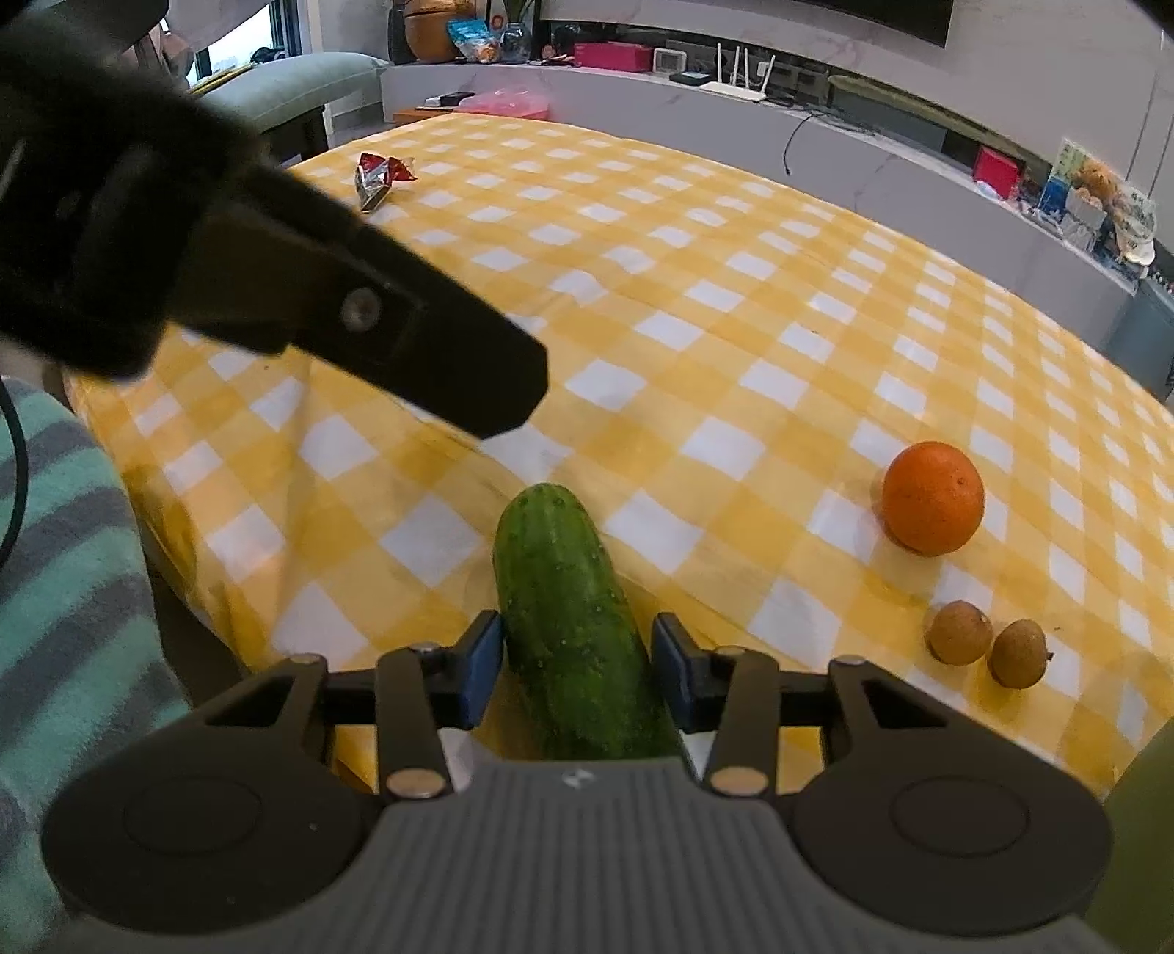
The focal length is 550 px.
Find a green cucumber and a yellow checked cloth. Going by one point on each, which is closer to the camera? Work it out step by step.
Green cucumber: at (580, 667), depth ≈ 11.8 cm
Yellow checked cloth: at (748, 346), depth ≈ 26.6 cm
Depths: 11.8 < 26.6
Closer: green cucumber
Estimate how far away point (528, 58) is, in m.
1.681
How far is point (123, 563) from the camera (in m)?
0.142
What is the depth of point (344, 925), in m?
0.034
